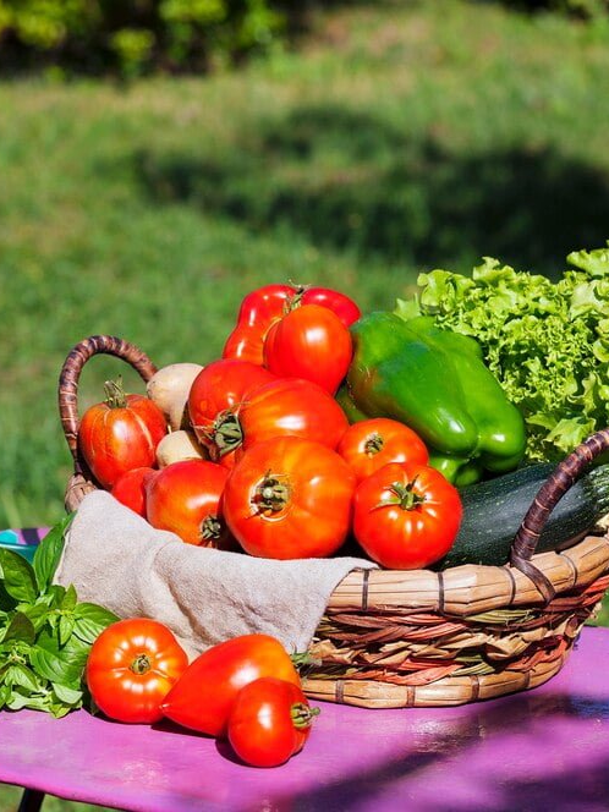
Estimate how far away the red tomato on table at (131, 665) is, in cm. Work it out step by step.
Edges: (137, 618), (137, 724)
Real size ≈ 16.2 cm
Size in the image = 724 - 618 = 106 px
Focal length ≈ 1320 px
Depth = focal length · real size / size in the image = 1320 · 16.2 / 106 = 201.7 cm
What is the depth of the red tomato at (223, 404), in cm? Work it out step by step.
Edges: (258, 364), (210, 459)
Real size ≈ 18.4 cm
Size in the image = √((258 - 210)² + (459 - 364)²) = 106 px
Depth = focal length · real size / size in the image = 1320 · 18.4 / 106 = 229.1 cm
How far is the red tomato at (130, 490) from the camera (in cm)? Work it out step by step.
Edges: (150, 468), (139, 516)
Real size ≈ 8.7 cm
Size in the image = √((150 - 139)² + (516 - 468)²) = 49 px
Depth = focal length · real size / size in the image = 1320 · 8.7 / 49 = 234.4 cm
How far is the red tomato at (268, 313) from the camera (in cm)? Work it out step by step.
Edges: (221, 355), (353, 300)
Real size ≈ 27.6 cm
Size in the image = √((353 - 221)² + (355 - 300)²) = 143 px
Depth = focal length · real size / size in the image = 1320 · 27.6 / 143 = 254.8 cm
